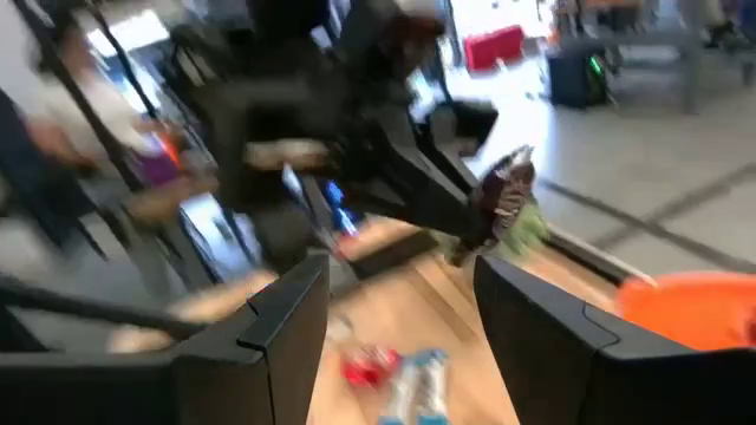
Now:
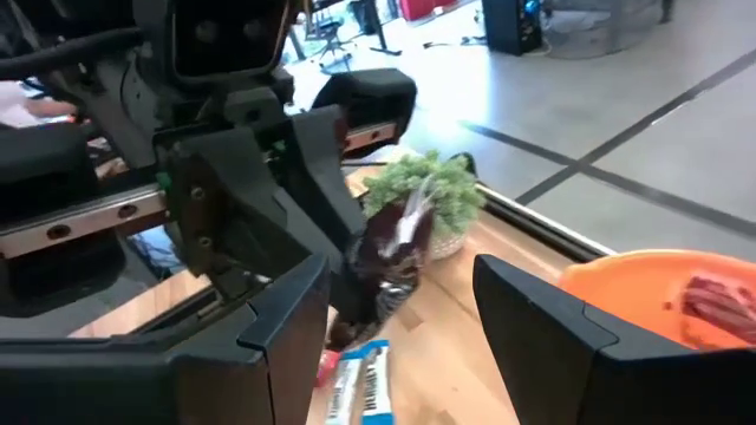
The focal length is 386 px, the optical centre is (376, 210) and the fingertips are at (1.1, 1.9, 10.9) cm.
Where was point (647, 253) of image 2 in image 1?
[706, 274]
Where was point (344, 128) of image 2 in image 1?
[455, 129]
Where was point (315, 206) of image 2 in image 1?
[445, 169]
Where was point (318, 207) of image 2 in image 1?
[447, 169]
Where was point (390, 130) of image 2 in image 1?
[472, 145]
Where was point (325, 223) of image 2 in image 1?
[454, 180]
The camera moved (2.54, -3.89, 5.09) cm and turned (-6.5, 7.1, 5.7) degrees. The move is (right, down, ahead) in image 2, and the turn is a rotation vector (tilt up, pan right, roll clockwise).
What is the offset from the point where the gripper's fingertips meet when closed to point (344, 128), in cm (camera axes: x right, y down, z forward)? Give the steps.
Same point in image 1: (455, 129)
Lens distortion: small
Corrected for the turn = (455, 129) rotated by (6.5, -7.1, -5.7) degrees = (397, 78)
Disparity in x = 397 - 344 = 53 px
Pixels from centre = 397 - 376 = 21 px
Depth = (focal length * move right - pixels from centre * move ahead) / disparity = (386 * 2.54 - 21 * 5.09) / 53 = (980.44 - 106.89) / 53 = 873.55 / 53 = 16.5 cm
Right of the camera = (x - centre x) * depth / focal length = (344 - 376) * 16.5 / 386 = -1.4 cm
Down from the camera = (y - centre y) * depth / focal length = (128 - 210) * 16.5 / 386 = -3.5 cm
Offset = (right, down, depth) - fingertips = (-1.4, -3.5, 16.5) - (1.1, 1.9, 10.9) = (-2.5, -5.4, 5.6) cm
Would closing now pinch that exact spot? no
